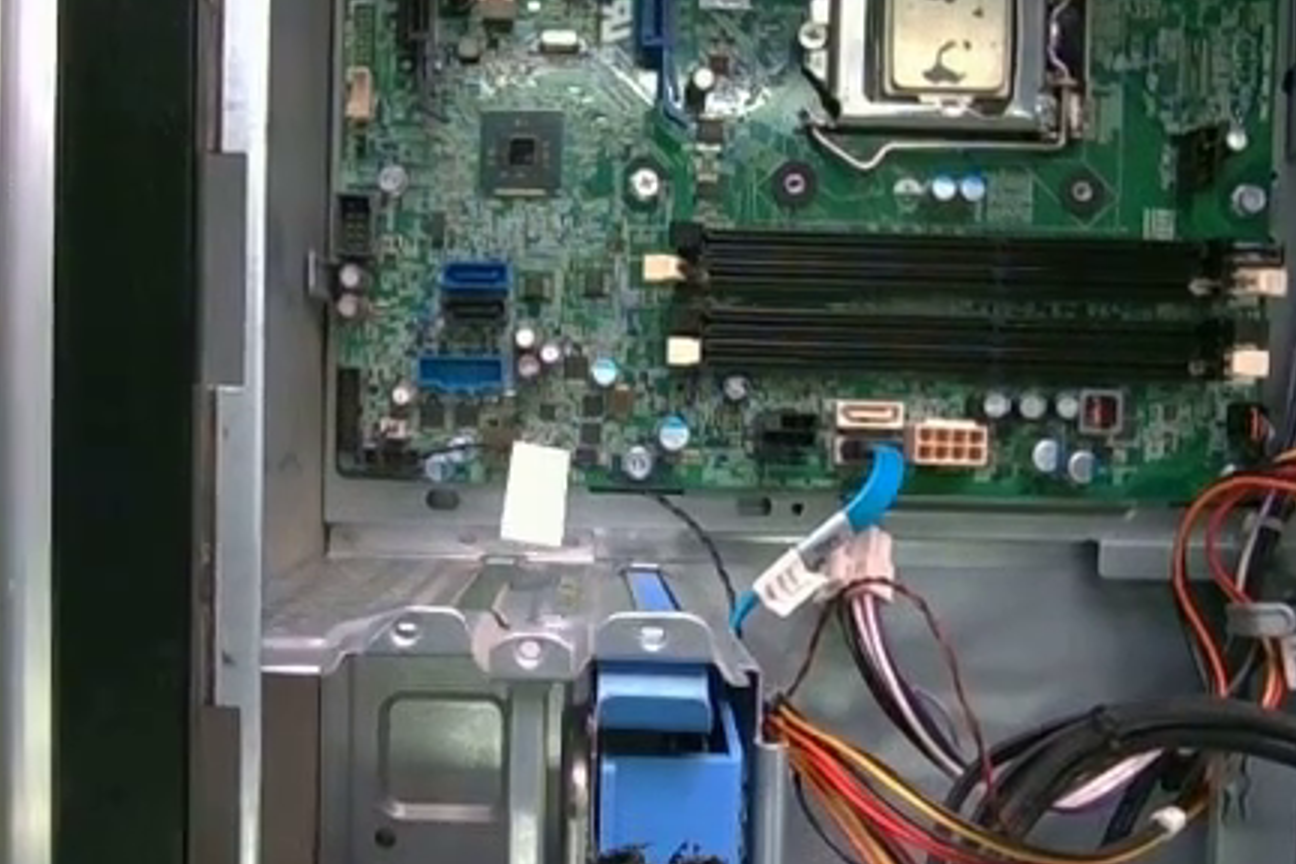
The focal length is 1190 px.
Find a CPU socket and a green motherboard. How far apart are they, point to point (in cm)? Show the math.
CPU socket: at (925, 43), depth ≈ 30.7 cm
Green motherboard: at (811, 79), depth ≈ 31.2 cm
Gap in the image plane ≈ 3.0 cm
Depth gap = 31.2 - 30.7 = 0.5 cm
Straight-line distance = √(gap in the image plane² + depth gap²) = √(3.0² + 0.5²) = 3.0 cm
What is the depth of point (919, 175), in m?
0.314
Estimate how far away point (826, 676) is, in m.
0.324
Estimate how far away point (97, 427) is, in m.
0.160
